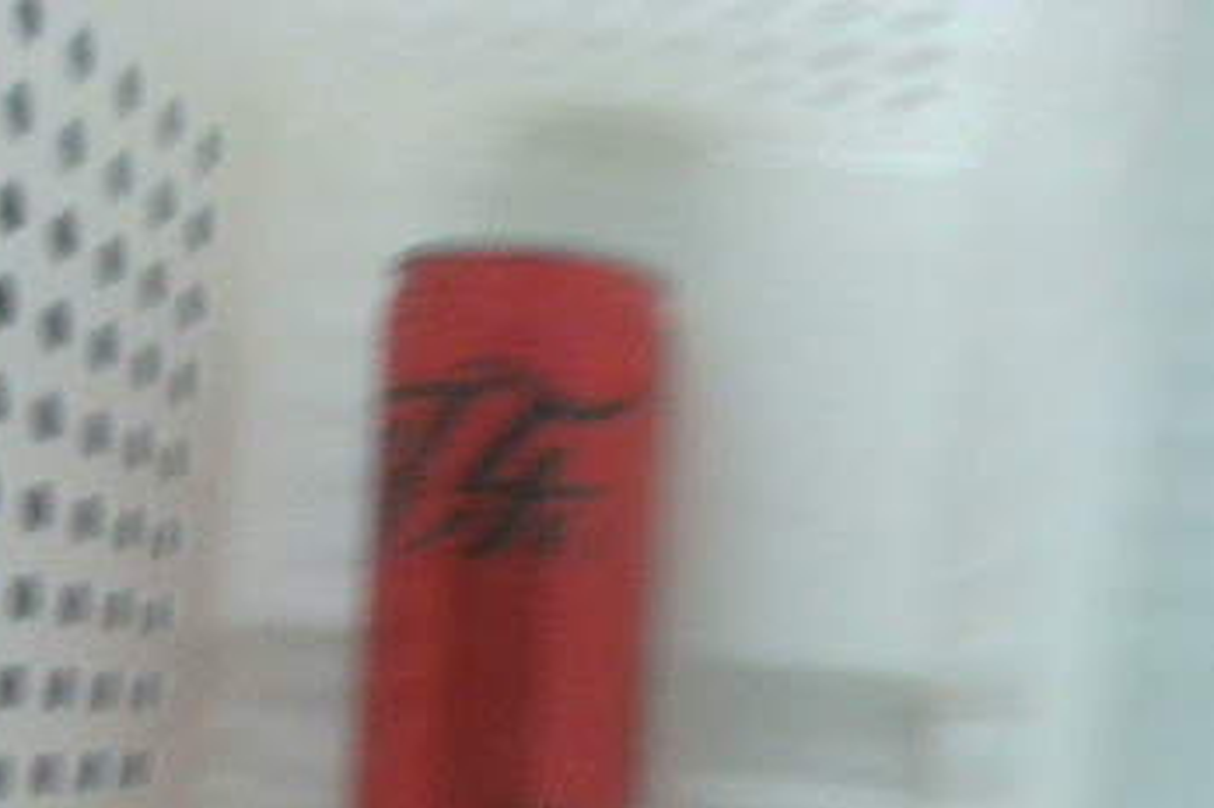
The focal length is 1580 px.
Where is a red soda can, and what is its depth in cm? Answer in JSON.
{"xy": [523, 404], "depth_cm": 26.2}
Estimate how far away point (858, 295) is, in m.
0.325
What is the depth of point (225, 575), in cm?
33.0
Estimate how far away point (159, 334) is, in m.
0.299
